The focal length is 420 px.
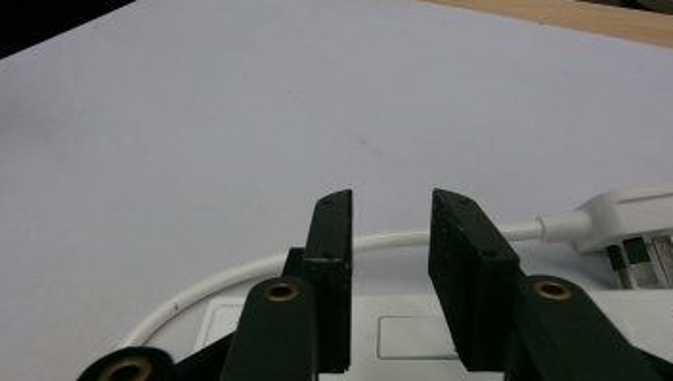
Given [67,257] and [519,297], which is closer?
[519,297]

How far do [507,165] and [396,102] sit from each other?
0.083m

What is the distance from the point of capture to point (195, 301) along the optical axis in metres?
0.177

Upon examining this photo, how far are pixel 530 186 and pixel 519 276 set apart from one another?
13.5cm

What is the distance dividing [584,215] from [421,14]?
9.75 inches

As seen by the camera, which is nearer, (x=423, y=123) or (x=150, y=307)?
(x=150, y=307)

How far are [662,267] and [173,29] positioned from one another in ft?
1.359

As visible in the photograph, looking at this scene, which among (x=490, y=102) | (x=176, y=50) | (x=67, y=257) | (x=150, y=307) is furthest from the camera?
(x=176, y=50)

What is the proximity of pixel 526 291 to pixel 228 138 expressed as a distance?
22.0 centimetres

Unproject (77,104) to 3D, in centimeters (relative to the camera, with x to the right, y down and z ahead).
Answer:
(-19.5, -6.5, 32.2)

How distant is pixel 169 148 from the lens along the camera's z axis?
10.34 inches

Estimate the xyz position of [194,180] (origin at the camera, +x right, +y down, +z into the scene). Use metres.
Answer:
(-0.079, -0.005, 0.236)

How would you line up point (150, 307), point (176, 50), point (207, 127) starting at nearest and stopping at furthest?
point (150, 307), point (207, 127), point (176, 50)

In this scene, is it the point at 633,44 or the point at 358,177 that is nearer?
the point at 358,177

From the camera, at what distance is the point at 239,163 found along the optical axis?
0.788 ft

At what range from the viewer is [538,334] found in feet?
0.199

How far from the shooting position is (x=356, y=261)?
0.179 meters

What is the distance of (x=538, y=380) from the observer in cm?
6.2

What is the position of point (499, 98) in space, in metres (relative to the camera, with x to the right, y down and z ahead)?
(0.098, -0.055, 0.245)

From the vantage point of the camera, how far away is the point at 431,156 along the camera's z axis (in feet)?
0.717

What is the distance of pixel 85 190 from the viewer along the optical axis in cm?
24.6

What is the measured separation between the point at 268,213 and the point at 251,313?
146mm

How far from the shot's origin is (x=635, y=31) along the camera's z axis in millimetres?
307
